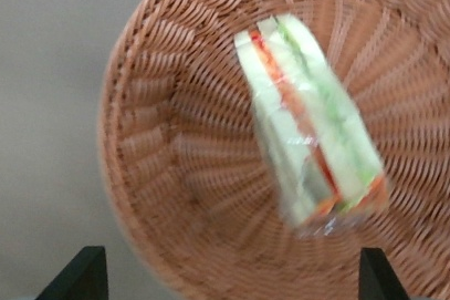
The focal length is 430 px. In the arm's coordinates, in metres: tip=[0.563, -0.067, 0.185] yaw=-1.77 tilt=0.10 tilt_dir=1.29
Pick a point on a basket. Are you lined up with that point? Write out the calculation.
Basket: at (424, 44)
Going straight down, the gripper lands at: (267, 167)
Offset right in the picture ≈ 0.109 m
Offset up in the picture ≈ 0.078 m
Picture right, in the arm's axes = (cos(yaw), sin(yaw)) = (cos(-1.77), sin(-1.77)) = (-0.198, -0.980)
Picture up, in the arm's axes = (-sin(yaw), cos(yaw)) = (0.980, -0.198)
Move = offset right × picture right + offset up × picture up = 0.109 × (-0.198, -0.980) + 0.078 × (0.980, -0.198) = (0.055, -0.122) m
Target = tip + move = (0.563, -0.067) + (0.055, -0.122) = (0.618, -0.189) m
Length of the move = √(0.055² + (-0.122)²) = 0.134 m
Lined up (within 0.02 m)? 0.134 ≥ 0.02, so no
